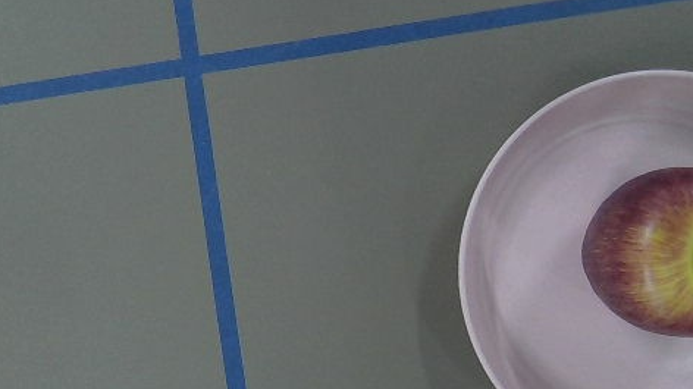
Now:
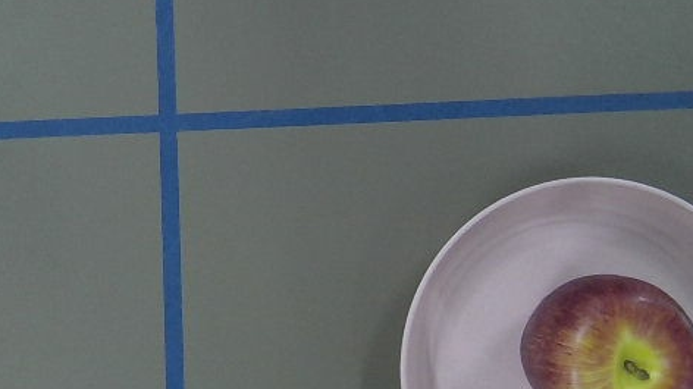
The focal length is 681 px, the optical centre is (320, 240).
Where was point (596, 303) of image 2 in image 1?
[664, 195]
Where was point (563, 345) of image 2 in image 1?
[631, 243]
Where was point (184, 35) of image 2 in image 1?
out of view
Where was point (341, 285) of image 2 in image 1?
[388, 214]
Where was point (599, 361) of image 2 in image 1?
[673, 255]
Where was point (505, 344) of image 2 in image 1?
[564, 256]
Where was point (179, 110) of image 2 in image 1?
[202, 51]
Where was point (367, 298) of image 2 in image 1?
[416, 225]
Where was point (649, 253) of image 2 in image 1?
out of view
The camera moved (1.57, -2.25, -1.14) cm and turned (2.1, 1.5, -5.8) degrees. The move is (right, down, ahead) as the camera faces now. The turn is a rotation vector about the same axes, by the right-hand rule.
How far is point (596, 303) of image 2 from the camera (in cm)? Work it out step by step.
Match in image 1: (664, 195)
Lens distortion: small
With the camera's turn undone = (664, 195) rotated by (-2.1, -1.5, 5.8) degrees = (643, 254)
Shift in y = 254 - 303 = -49 px
Pixels from centre = 254 - 240 = 14 px
Depth = (focal length * move down - pixels from centre * move ahead) / shift = (681 * (-2.25) - 14 * (-1.14)) / (-49) = (-1532.25 - (-15.96)) / (-49) = -1516.29 / (-49) = 30.9 cm
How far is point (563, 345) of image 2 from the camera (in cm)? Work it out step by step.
Match in image 1: (631, 243)
Lens distortion: small
With the camera's turn undone = (631, 243) rotated by (-2.1, -1.5, 5.8) degrees = (607, 298)
Shift in y = 298 - 345 = -47 px
Pixels from centre = 298 - 240 = 58 px
Depth = (focal length * move down - pixels from centre * move ahead) / shift = (681 * (-2.25) - 58 * (-1.14)) / (-47) = (-1532.25 - (-66.12)) / (-47) = -1466.13 / (-47) = 31.2 cm
